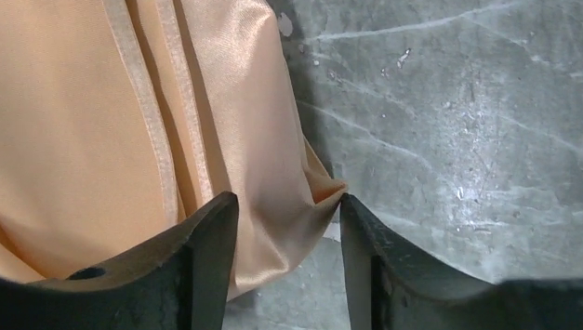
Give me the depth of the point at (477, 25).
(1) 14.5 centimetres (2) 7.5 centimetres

(1)

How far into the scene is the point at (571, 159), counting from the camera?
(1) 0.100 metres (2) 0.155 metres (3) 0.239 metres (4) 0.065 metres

(2)

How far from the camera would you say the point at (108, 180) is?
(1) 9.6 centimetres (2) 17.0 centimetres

(2)

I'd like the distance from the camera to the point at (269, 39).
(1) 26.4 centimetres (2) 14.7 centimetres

(2)

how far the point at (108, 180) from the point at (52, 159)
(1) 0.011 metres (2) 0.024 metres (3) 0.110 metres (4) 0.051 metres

(2)

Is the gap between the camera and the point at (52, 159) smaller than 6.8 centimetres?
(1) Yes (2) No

(2)

